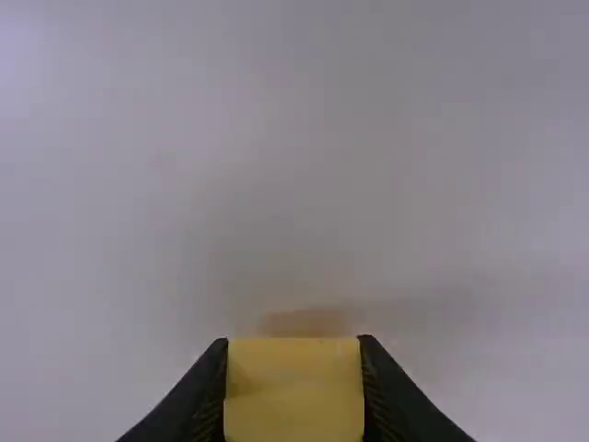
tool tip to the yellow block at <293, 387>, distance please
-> 1.3 cm
